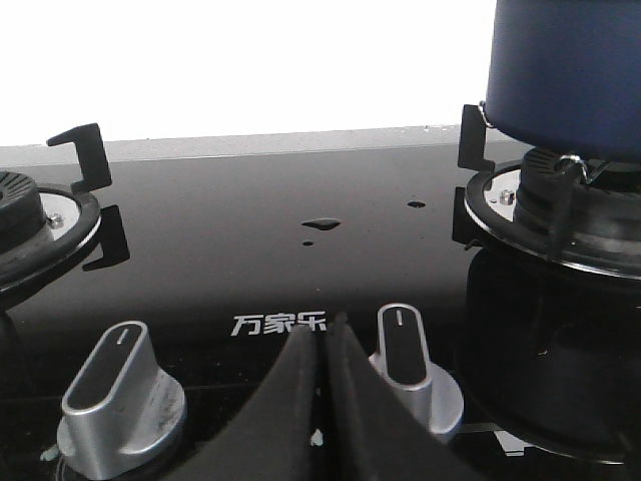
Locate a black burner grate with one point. (546, 205)
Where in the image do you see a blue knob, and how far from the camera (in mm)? No blue knob in view.
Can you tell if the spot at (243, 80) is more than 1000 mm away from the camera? No.
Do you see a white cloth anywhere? No.
